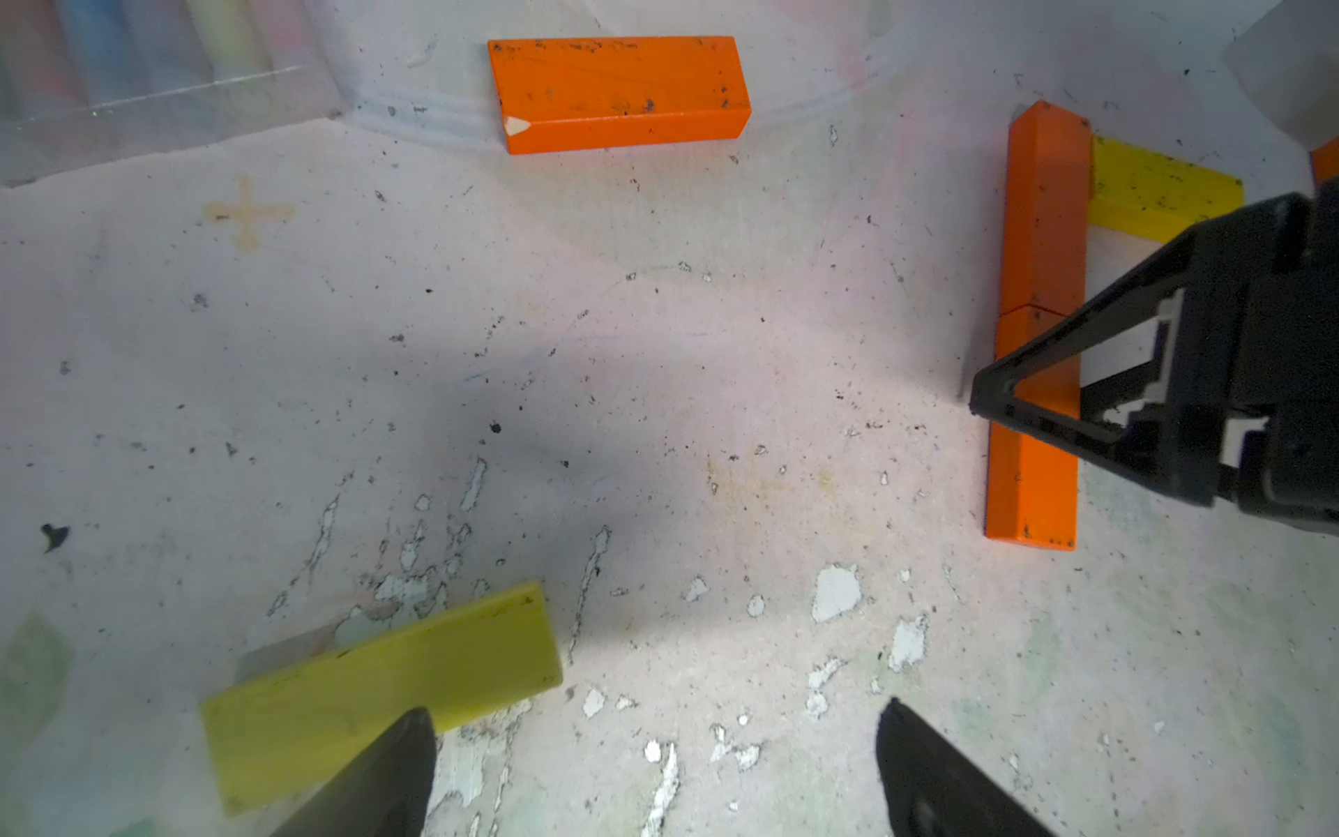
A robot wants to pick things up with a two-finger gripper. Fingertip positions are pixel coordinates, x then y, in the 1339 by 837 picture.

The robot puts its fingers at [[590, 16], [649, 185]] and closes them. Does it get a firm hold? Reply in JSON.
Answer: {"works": true}

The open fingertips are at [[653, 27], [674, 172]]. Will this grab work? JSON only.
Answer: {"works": true}

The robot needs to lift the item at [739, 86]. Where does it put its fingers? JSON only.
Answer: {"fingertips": [[607, 29], [637, 172]]}

